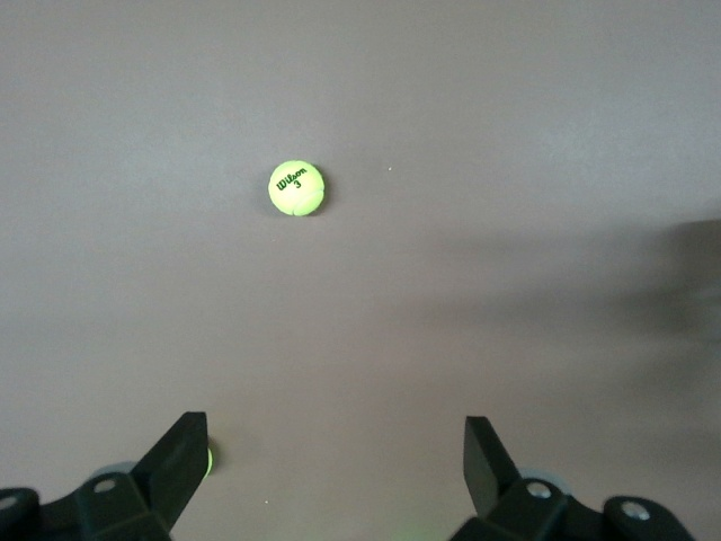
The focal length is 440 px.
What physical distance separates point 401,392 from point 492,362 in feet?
0.454

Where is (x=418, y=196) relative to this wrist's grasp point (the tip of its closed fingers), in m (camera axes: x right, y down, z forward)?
(0.083, -0.167, 0.420)

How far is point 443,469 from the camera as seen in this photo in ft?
2.153

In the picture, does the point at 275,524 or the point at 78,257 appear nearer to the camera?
the point at 78,257

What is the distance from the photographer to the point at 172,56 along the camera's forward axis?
1.819 feet

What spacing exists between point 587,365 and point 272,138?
0.543 m

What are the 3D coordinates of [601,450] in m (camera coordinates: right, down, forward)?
(0.355, 0.262, 0.649)

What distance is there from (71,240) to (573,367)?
73.0 cm

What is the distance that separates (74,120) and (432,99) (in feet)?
1.538

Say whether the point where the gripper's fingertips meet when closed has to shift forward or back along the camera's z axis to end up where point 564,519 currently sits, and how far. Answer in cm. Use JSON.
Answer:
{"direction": "back", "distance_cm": 6.6}

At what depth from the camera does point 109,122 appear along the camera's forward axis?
22.42 inches

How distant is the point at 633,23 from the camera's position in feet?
1.786

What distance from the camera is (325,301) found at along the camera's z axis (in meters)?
0.610

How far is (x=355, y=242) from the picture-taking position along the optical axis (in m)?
0.596

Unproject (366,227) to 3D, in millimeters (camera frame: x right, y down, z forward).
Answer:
(4, -65, 592)

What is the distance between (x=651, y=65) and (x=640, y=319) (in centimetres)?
33.7

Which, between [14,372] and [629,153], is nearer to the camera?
[629,153]

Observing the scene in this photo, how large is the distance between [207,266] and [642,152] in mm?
605

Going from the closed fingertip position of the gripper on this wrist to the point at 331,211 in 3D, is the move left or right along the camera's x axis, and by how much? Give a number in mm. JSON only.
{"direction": "left", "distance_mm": 33}

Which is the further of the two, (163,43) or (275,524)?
(275,524)

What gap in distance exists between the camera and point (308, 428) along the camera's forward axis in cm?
64.6

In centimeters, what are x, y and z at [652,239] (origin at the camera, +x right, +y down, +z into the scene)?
(39.6, -4.9, 59.4)

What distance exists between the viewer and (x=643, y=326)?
615mm

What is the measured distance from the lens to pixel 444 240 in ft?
1.950

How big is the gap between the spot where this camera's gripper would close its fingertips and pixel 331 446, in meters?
0.526
